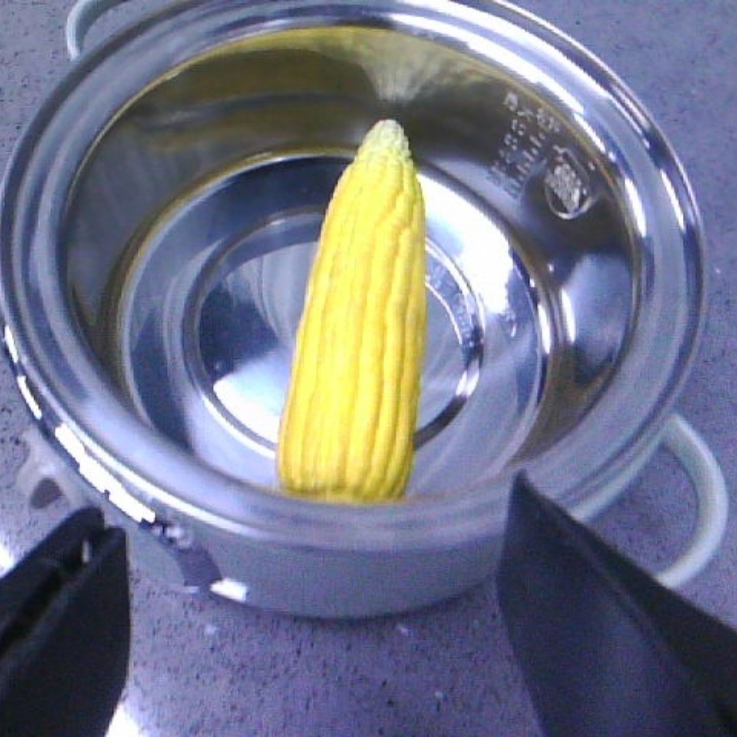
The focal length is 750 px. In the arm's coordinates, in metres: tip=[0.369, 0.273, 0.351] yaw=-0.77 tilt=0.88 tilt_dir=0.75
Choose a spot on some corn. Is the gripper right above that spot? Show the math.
Corn: at (353, 392)
Going straight down, the gripper lands at: (286, 703)
Gap right in the image ≈ 0.022 m
Gap up in the image ≈ 0.088 m
Image right, in the arm's axes = (cos(yaw), sin(yaw)) = (cos(-0.77), sin(-0.77)) = (0.718, -0.696)
Image up, in the arm's axes = (-sin(yaw), cos(yaw)) = (0.696, 0.718)
Move = gap right × image right + gap up × image up = 0.022 × (0.718, -0.696) + 0.088 × (0.696, 0.718) = (0.077, 0.048) m
New position = tip + move = (0.369, 0.273) + (0.077, 0.048) = (0.446, 0.321) m
Distance to move = √(0.077² + 0.048²) = 0.091 m
Lined up (within 0.02 m)? 0.091 ≥ 0.02, so no
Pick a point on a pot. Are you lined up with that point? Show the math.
Pot: at (172, 175)
Going straight down, the gripper lands at: (286, 703)
Gap right in the image ≈ -0.049 m
Gap up in the image ≈ 0.197 m
Image right, in the arm's axes = (cos(yaw), sin(yaw)) = (cos(-0.77), sin(-0.77)) = (0.718, -0.696)
Image up, in the arm's axes = (-sin(yaw), cos(yaw)) = (0.696, 0.718)
Move = gap right × image right + gap up × image up = -0.049 × (0.718, -0.696) + 0.197 × (0.696, 0.718) = (0.102, 0.176) m
New position = tip + move = (0.369, 0.273) + (0.102, 0.176) = (0.471, 0.449) m
Distance to move = √(0.102² + 0.176²) = 0.203 m
Lined up (within 0.02 m)? 0.203 ≥ 0.02, so no
